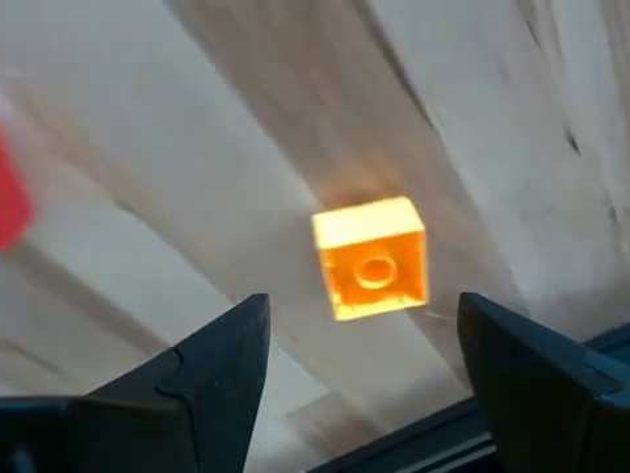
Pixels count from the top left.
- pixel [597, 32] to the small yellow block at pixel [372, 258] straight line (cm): 9
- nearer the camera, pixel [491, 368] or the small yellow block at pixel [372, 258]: pixel [491, 368]
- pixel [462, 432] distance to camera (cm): 21
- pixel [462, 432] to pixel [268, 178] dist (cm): 16
